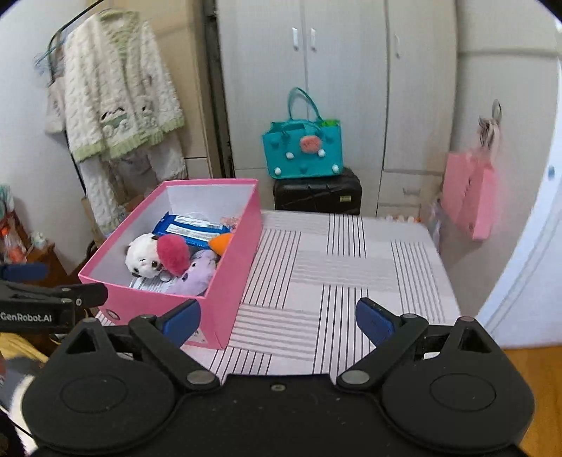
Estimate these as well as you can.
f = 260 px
The actual distance between the spot at pixel 94,297 and the spot at pixel 80,346 is close to 4.7 inches.
In this image, the depth of the spot at pixel 363,365 is roughly 2.4 inches.
Measured from the camera, the spot at pixel 94,297 is 6.3 inches away.
Seen from the camera, the spot at pixel 348,165 lies at a depth of 45.9 inches.
Of the spot at pixel 80,346 and the spot at pixel 458,194, the shallower in depth is the spot at pixel 80,346.
The spot at pixel 314,241 lies at roughly 19.8 inches from the camera.
The spot at pixel 163,173 has a depth from the camera of 49.6 inches.
The 3D distance between the spot at pixel 458,194 and the spot at pixel 348,165 comes to 20.7 inches.
